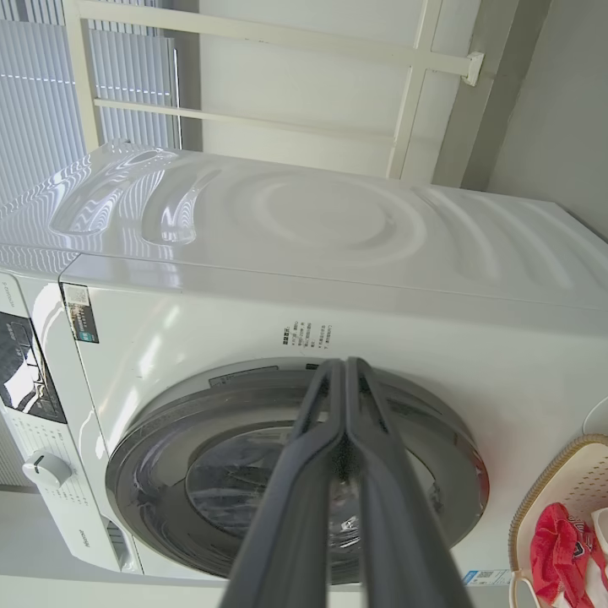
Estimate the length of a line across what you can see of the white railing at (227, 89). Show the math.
True span ≈ 91.8 cm
Edges: (77, 89), (420, 89)
Span in the image = 420 - 77 = 343 px
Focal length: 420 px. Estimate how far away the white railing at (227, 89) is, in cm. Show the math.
Distance from the camera = focal length * true span / span in the image = 420 * 91.8 / 343 = 112.4 cm
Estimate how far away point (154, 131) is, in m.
1.284
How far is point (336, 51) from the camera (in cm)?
110.1
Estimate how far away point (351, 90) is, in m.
1.214
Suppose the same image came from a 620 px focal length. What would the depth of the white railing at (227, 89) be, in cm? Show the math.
Distance from the camera = focal length * true span / span in the image = 620 * 91.8 / 343 = 165.9 cm
